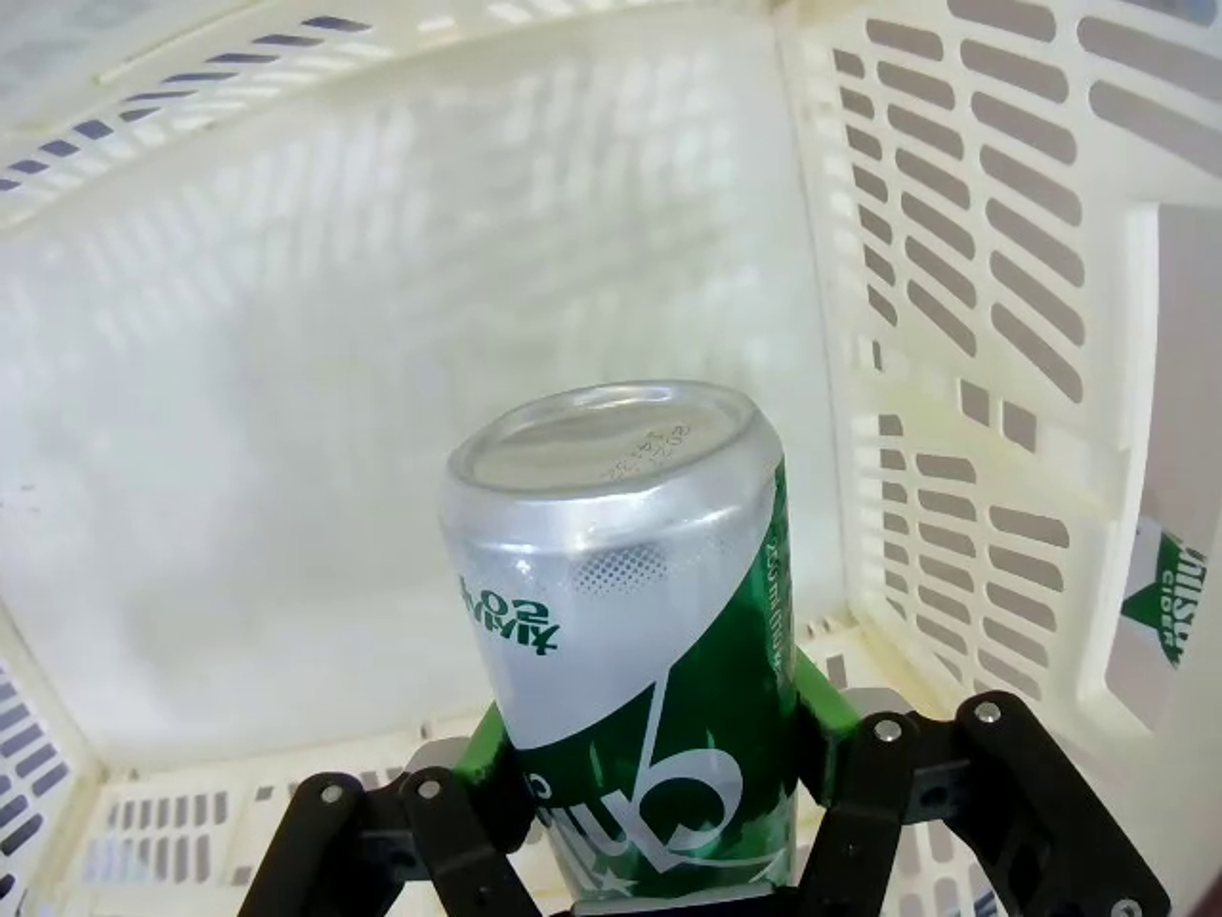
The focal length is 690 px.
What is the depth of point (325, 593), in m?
0.235
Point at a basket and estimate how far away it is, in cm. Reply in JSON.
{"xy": [312, 234], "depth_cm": 18.7}
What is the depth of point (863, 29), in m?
0.145
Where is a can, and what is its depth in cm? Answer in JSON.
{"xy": [617, 530], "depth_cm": 9.0}
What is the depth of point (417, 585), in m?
0.239
